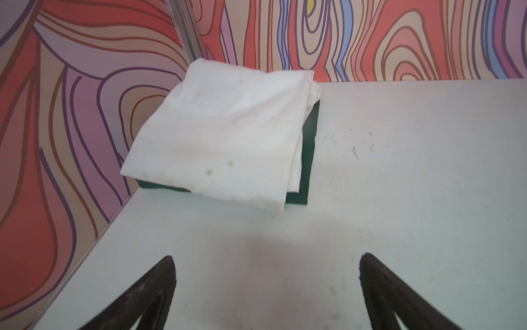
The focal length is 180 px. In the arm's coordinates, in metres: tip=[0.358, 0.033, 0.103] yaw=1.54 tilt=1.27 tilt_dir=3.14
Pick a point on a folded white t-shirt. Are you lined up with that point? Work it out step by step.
Folded white t-shirt: pixel (222, 134)
Where the gripper would land if lowered straight down: (274, 309)
Offset right in the image ~ -0.053 m
Offset up in the image ~ 0.153 m
Image right, in the arm's axes = (cos(yaw), sin(yaw)) = (cos(1.54), sin(1.54)) = (0.031, 1.000)
Image up, in the arm's axes = (-sin(yaw), cos(yaw)) = (-1.000, 0.031)
Move = offset right * image right + offset up * image up = -0.053 * (0.031, 1.000) + 0.153 * (-1.000, 0.031) = (-0.155, -0.048) m
Goal = tip + move = (0.358, 0.033) + (-0.155, -0.048) = (0.203, -0.015) m
Distance to move = sqrt((-0.155)**2 + (-0.048)**2) = 0.162 m
Lined up (within 0.02 m)? 0.162 >= 0.02, so no
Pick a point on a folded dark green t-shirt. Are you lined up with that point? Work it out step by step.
Folded dark green t-shirt: pixel (309, 148)
Where the gripper would land if lowered straight down: (274, 309)
Offset right in the image ~ 0.061 m
Offset up in the image ~ 0.175 m
Image right, in the arm's axes = (cos(yaw), sin(yaw)) = (cos(1.54), sin(1.54)) = (0.031, 1.000)
Image up, in the arm's axes = (-sin(yaw), cos(yaw)) = (-1.000, 0.031)
Move = offset right * image right + offset up * image up = 0.061 * (0.031, 1.000) + 0.175 * (-1.000, 0.031) = (-0.173, 0.066) m
Goal = tip + move = (0.358, 0.033) + (-0.173, 0.066) = (0.185, 0.099) m
Distance to move = sqrt((-0.173)**2 + 0.066**2) = 0.185 m
Lined up (within 0.02 m)? 0.185 >= 0.02, so no
